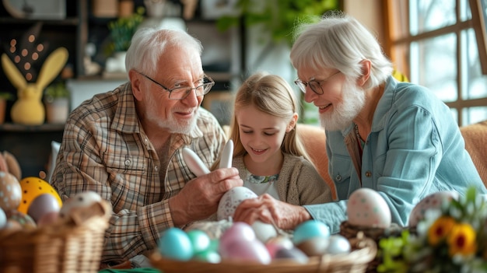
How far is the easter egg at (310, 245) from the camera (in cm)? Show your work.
Edges: (296, 246), (329, 242)
True span ≈ 5.4 cm
Span in the image = √((329 - 296)² + (246 - 242)²) = 33 px
Focal length ≈ 1010 px
Depth = focal length · true span / span in the image = 1010 · 5.4 / 33 = 165.3 cm
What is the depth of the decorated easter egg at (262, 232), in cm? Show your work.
Edges: (254, 222), (265, 242)
True span ≈ 4.2 cm
Span in the image = √((265 - 254)² + (242 - 222)²) = 23 px
Depth = focal length · true span / span in the image = 1010 · 4.2 / 23 = 184.4 cm
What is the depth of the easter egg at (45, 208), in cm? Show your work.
Edges: (28, 214), (56, 199)
True span ≈ 5.5 cm
Span in the image = √((56 - 28)² + (214 - 199)²) = 32 px
Depth = focal length · true span / span in the image = 1010 · 5.5 / 32 = 173.6 cm
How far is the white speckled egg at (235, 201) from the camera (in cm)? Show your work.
Edges: (217, 219), (253, 191)
True span ≈ 8.8 cm
Span in the image = √((253 - 217)² + (219 - 191)²) = 46 px
Depth = focal length · true span / span in the image = 1010 · 8.8 / 46 = 193.2 cm
